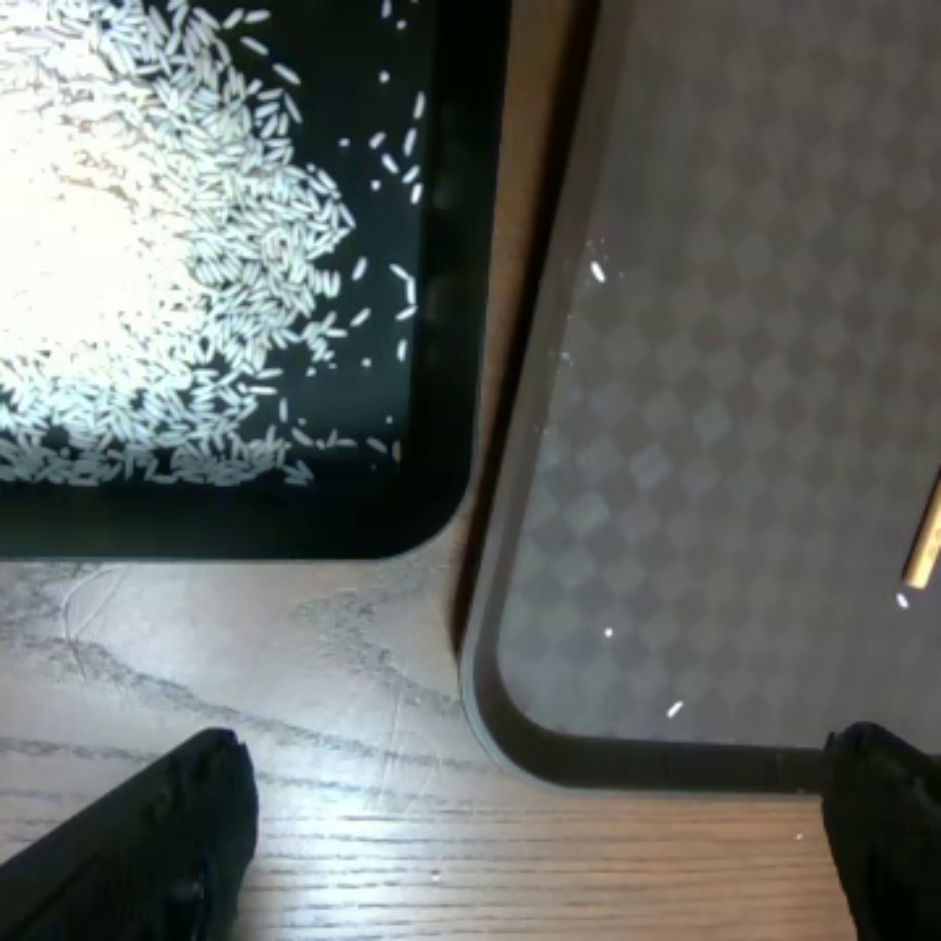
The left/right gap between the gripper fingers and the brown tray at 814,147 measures 86 millimetres right.
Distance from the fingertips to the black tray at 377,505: 148 millimetres.
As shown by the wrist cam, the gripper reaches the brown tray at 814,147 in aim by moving up.
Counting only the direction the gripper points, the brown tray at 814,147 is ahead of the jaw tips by 206 millimetres.
